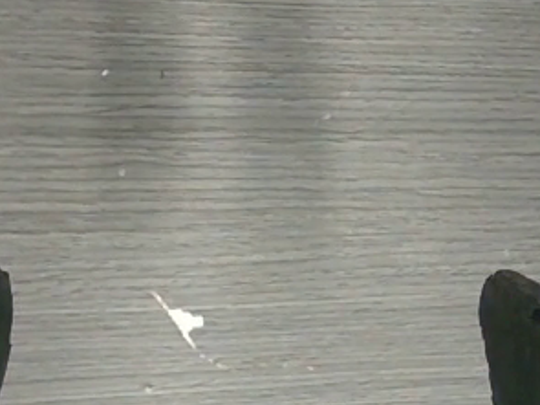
<question>Guess how far the point at x=21, y=299 is from the lens. No need to be exact. Spell it out.</question>
<answer>twenty-four centimetres</answer>
<question>Looking at this photo, what's the depth of the point at x=328, y=277? No need to be exact. Spell it out.</question>
<answer>twenty-six centimetres</answer>
<question>Identify the one closer to the camera: the point at x=471, y=72 or the point at x=511, y=349.</question>
<answer>the point at x=511, y=349</answer>
<question>I'm checking: the point at x=81, y=257 further than 59 centimetres from the camera? Write 1 for yes and 0 for no.</question>
<answer>0</answer>
<question>Between the point at x=57, y=109 and the point at x=511, y=349, how far is it? No need to be exact. Spell it out.</question>
<answer>fifteen centimetres</answer>
<question>Roughly how far is the point at x=328, y=277 from the point at x=158, y=213 in the actual scene? No need to be exact. Spell it out.</question>
<answer>six centimetres</answer>
<question>What is the distance between the camera and the point at x=57, y=109? No need to be exact. Spell it out.</question>
<answer>twenty-three centimetres</answer>
<question>Depth to the point at x=158, y=213, please. No need to be exact. Spell it out.</question>
<answer>twenty-four centimetres</answer>
